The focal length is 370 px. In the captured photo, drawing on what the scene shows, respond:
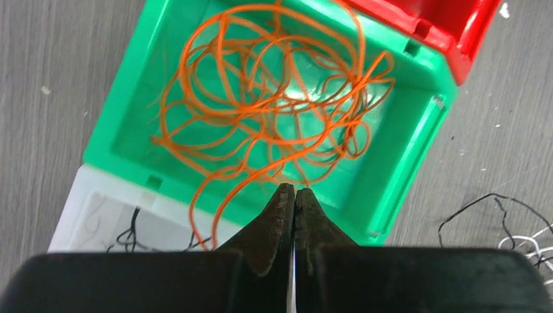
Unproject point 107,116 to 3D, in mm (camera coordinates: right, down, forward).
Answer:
(-78, -19, 175)

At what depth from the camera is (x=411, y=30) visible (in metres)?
0.173

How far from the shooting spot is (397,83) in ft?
0.776

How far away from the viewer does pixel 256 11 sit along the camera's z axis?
0.616 ft

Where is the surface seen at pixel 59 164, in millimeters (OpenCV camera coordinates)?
(-147, 5, 258)

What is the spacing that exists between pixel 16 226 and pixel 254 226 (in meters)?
0.240

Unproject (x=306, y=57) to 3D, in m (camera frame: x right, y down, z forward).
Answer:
(0.021, -0.067, 0.246)

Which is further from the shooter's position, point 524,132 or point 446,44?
point 524,132

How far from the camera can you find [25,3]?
23.8 centimetres

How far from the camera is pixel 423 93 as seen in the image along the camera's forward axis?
8.71 inches

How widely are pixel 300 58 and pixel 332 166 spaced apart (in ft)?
0.257

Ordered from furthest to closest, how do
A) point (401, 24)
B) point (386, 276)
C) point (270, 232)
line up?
1. point (401, 24)
2. point (270, 232)
3. point (386, 276)

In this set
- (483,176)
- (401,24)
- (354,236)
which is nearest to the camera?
(401,24)

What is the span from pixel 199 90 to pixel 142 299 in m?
0.219

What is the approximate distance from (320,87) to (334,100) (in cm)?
1.4

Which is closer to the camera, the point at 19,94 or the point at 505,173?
the point at 19,94

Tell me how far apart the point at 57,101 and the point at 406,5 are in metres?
0.245

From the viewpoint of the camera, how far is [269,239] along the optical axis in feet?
0.296

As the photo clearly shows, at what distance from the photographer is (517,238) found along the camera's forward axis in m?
0.283

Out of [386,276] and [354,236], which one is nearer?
[386,276]

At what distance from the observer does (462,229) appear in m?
0.280

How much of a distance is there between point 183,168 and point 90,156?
0.145 feet

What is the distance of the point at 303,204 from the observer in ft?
0.395
